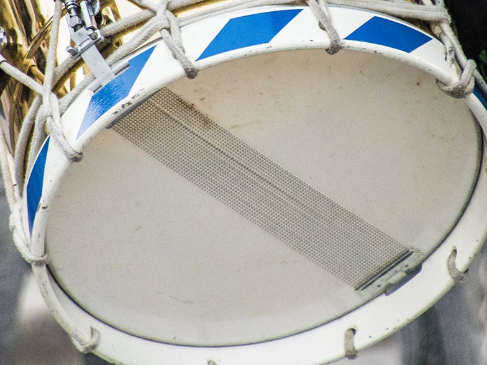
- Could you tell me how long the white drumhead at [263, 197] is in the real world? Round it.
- I make the white drumhead at [263, 197] about 0.4 meters.
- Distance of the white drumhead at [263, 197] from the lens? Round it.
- 1.3 meters, roughly.
